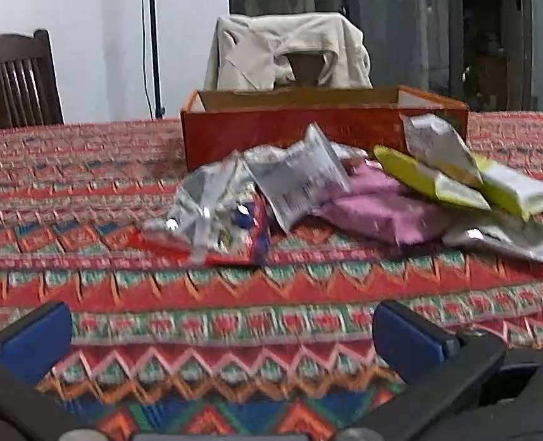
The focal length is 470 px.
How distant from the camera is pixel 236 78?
1.45m

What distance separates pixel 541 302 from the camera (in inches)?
9.55

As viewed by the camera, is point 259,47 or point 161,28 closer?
point 259,47

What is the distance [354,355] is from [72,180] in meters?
0.39

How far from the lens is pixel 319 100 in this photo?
69.9cm

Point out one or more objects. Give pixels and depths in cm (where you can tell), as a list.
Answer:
- table (38,209): 39.8 cm
- box (326,123)

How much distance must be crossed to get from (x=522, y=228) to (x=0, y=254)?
1.255 feet

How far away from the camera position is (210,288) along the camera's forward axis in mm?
275

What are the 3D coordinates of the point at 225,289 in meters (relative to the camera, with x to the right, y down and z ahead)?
(-0.027, 0.041, 0.275)

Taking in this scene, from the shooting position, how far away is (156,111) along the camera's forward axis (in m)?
1.92

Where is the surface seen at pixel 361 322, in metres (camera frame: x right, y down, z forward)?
(0.047, 0.053, 0.240)

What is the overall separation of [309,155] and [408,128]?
8.0 cm

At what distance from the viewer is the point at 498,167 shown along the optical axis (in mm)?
363

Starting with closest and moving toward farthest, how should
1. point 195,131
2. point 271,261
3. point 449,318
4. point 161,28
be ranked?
1. point 449,318
2. point 271,261
3. point 195,131
4. point 161,28

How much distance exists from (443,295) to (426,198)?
0.352 feet

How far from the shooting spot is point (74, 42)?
5.093 feet

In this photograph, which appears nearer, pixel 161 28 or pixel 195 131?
pixel 195 131

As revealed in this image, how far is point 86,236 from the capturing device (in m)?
0.34
